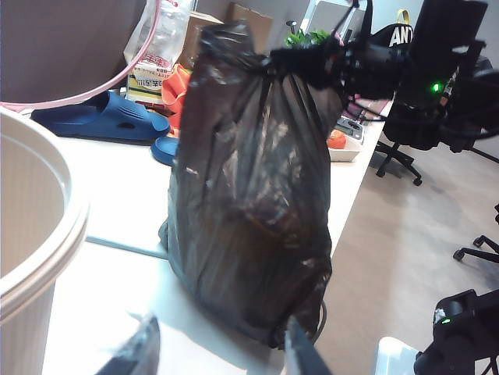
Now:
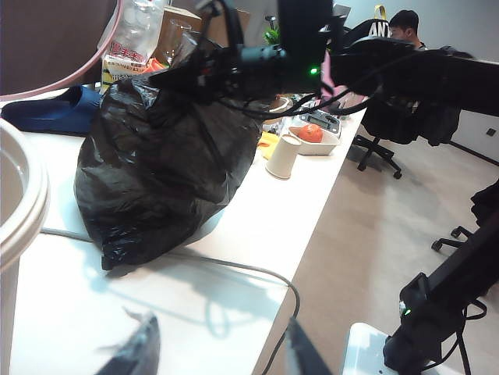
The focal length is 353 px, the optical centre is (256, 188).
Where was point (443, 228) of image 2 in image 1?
[465, 237]
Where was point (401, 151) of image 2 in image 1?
[420, 157]
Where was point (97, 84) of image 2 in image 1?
[122, 89]
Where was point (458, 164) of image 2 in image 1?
[479, 171]
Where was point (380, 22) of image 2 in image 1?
[404, 26]
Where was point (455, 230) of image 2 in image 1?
[478, 240]
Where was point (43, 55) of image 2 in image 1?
[71, 61]
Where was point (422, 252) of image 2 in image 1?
[443, 262]
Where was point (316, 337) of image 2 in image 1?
[335, 347]
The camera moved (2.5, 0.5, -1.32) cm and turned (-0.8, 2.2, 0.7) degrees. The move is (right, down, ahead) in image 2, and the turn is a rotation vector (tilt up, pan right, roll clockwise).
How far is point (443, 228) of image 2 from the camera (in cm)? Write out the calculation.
Match in image 1: (465, 237)
Lens distortion: small
With the camera's turn undone = (465, 237) rotated by (0.8, -2.2, -0.7) degrees = (447, 229)
Shift in x = 447 − 443 = 4 px, too small to triangulate
Depth ≈ 267.3 cm
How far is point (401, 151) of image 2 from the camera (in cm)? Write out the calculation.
Match in image 1: (420, 157)
Lens distortion: small
With the camera's turn undone = (420, 157) rotated by (0.8, -2.2, -0.7) degrees = (404, 151)
Shift in x = 404 − 401 = 3 px, too small to triangulate
Depth ≈ 383.5 cm
